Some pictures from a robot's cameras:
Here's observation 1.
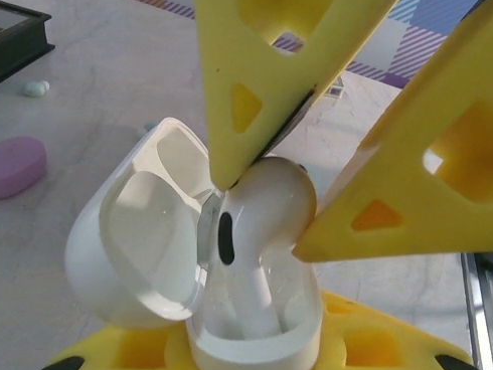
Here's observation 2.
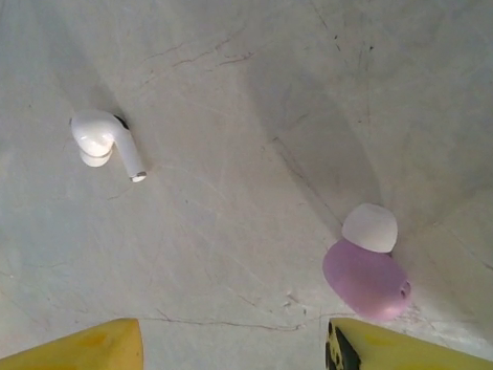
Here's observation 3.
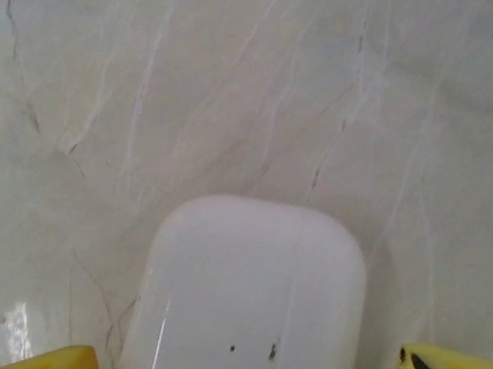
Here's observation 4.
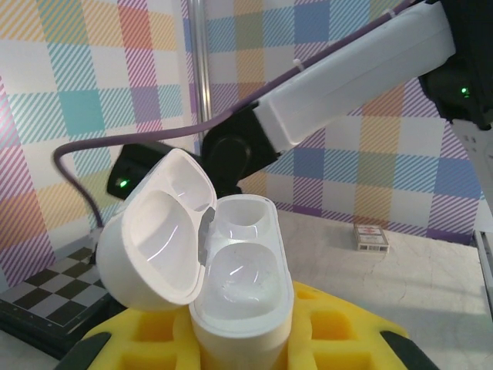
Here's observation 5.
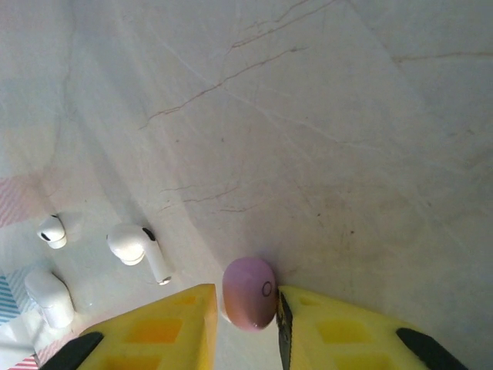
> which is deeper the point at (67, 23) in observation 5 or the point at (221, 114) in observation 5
point at (67, 23) in observation 5
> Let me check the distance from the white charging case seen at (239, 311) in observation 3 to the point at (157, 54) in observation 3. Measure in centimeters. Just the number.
7.5
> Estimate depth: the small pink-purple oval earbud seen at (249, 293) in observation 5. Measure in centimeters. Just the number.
8.7
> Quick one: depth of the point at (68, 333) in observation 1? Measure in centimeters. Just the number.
25.6
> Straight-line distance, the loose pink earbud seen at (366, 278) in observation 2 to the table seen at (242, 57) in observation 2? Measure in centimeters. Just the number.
6.6
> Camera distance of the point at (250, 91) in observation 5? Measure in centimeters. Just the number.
7.8
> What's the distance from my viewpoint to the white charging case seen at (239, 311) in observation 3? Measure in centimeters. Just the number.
8.1
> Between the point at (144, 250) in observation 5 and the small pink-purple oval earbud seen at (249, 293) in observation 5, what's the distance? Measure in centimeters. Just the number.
6.2
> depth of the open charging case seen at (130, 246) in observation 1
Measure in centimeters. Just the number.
5.7
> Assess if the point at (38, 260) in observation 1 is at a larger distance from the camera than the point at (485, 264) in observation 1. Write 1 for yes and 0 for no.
0
